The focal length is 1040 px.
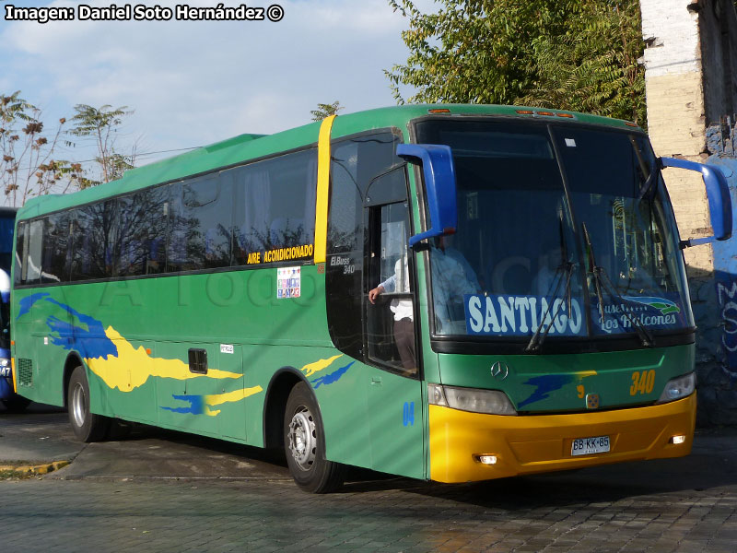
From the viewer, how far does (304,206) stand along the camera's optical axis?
30.9 feet

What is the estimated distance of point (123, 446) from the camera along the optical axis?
13289 millimetres

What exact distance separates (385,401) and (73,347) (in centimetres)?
758

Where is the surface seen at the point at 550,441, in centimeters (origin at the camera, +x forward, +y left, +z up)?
(763, -134, -121)

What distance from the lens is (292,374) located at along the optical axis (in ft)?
31.6

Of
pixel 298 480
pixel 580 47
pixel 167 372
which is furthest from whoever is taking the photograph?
pixel 580 47

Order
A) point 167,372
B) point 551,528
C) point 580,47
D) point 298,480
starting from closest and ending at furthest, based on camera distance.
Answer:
point 551,528 < point 298,480 < point 167,372 < point 580,47

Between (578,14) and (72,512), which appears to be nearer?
(72,512)

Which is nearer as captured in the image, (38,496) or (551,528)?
(551,528)

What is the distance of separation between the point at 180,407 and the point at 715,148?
23.5ft

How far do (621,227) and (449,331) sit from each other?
1.78 m

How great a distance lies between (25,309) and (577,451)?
10.9 meters

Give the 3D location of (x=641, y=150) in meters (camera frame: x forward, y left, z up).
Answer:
(8.69, -2.28, 1.05)

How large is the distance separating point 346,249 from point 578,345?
2.13 meters

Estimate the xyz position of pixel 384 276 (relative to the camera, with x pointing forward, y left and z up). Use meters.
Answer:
(8.24, -0.13, 0.00)

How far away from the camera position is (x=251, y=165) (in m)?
10.4

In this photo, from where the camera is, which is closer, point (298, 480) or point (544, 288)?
point (544, 288)

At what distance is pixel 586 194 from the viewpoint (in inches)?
320

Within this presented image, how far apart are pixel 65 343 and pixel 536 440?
8.92 meters

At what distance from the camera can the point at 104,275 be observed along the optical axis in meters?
13.4

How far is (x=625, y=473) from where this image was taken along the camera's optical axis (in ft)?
32.6

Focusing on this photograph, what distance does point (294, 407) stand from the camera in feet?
31.1

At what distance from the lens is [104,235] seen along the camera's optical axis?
44.7 feet
